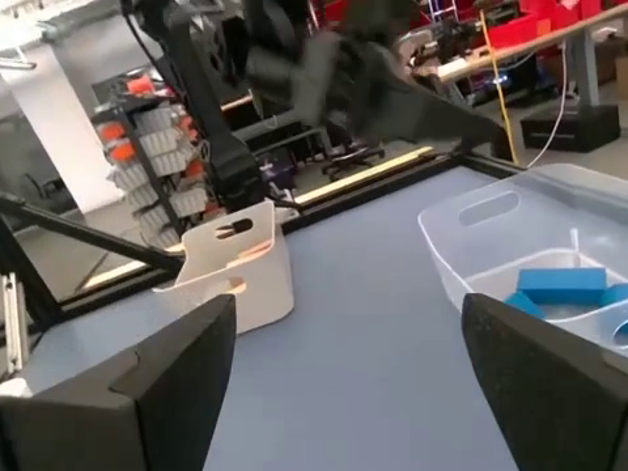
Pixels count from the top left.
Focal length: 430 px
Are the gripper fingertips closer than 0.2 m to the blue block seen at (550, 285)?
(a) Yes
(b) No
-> b
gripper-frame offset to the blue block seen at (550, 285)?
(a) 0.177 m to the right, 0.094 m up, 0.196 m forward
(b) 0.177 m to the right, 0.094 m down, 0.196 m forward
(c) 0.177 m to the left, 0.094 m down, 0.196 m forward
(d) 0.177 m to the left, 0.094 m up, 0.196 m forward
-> b
